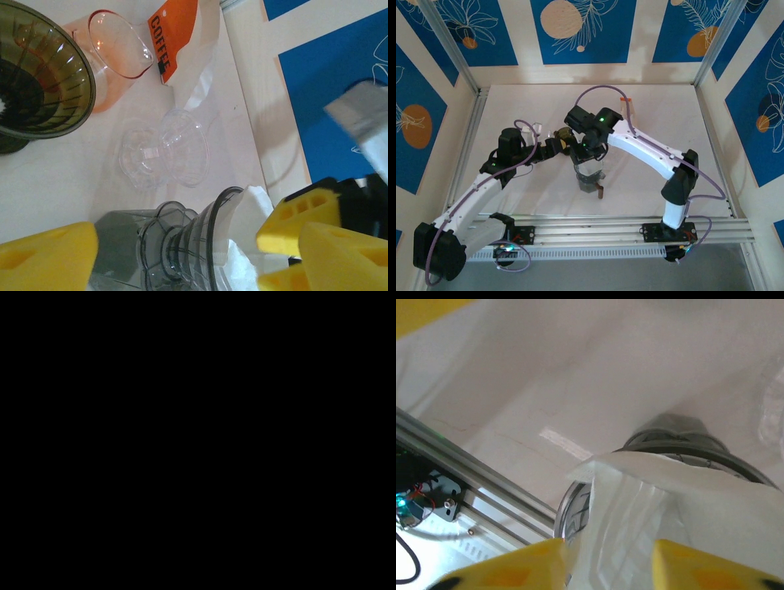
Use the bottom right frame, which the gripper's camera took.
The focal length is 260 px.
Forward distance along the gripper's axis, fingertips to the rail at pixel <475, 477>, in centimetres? 22.6 cm
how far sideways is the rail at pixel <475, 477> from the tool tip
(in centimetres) 17.8 cm to the left
